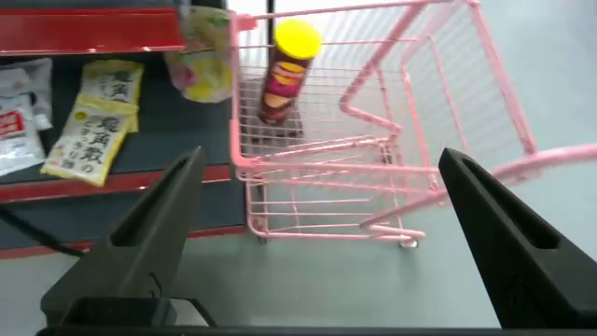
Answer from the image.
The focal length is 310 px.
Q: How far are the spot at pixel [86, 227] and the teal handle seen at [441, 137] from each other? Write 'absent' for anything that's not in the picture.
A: absent
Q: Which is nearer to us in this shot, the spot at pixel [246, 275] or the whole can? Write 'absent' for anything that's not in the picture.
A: the whole can
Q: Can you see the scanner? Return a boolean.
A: false
